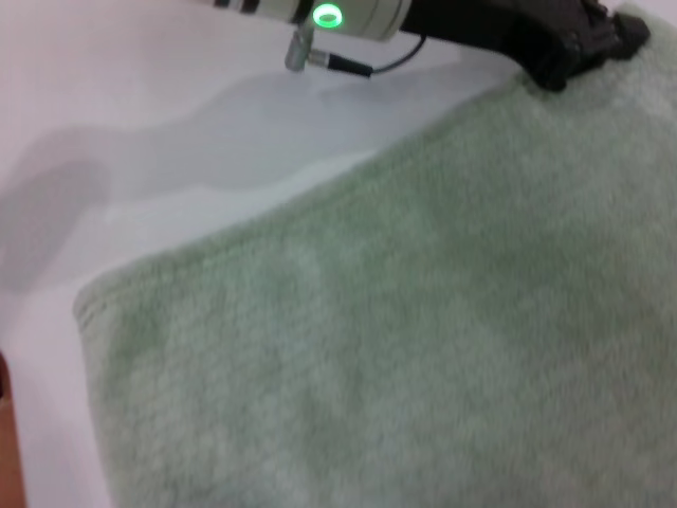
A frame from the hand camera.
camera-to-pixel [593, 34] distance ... 32.8 centimetres
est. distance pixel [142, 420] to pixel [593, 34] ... 29.1 centimetres
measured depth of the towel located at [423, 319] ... 29.6 centimetres
